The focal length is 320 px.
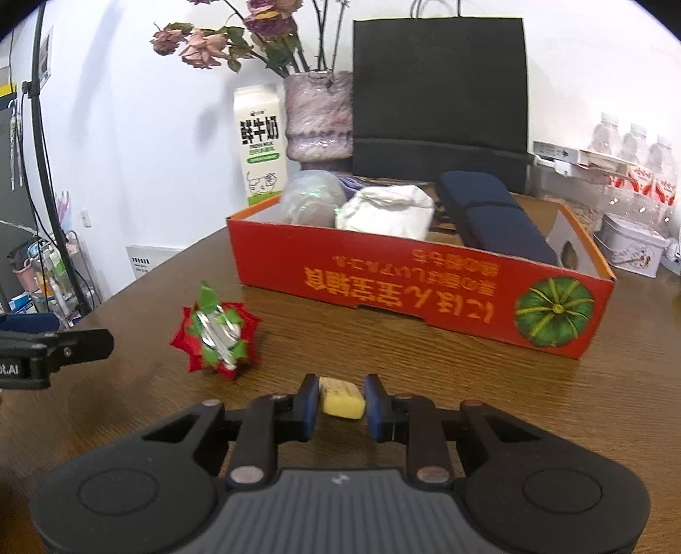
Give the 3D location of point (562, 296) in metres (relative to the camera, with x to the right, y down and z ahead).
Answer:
(0.146, -0.007, 0.172)

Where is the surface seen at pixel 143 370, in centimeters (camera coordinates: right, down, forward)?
(-15.6, 5.0, 21.0)

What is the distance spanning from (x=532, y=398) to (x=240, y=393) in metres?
0.188

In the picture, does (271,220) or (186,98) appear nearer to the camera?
(271,220)

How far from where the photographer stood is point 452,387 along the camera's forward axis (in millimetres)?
186

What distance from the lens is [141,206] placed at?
0.851 m

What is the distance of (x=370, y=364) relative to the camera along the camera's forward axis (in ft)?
0.686

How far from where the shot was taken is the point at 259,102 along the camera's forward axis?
0.397m

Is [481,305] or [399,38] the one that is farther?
[399,38]

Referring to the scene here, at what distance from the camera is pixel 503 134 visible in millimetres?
324

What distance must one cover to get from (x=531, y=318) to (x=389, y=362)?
0.345ft

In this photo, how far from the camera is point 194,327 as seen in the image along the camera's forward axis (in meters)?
0.193

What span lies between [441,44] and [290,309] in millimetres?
394

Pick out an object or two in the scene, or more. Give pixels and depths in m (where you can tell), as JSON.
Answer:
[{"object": "small yellow eraser block", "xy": [341, 397]}, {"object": "red cardboard box", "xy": [417, 294], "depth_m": 0.226}, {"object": "brown wooden bench", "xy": [426, 354], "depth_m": 0.213}]

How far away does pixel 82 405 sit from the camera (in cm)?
17.4

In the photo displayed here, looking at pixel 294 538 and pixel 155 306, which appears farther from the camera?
pixel 155 306

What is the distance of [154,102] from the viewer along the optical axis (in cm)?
62.5

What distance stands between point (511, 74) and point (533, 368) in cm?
35.3
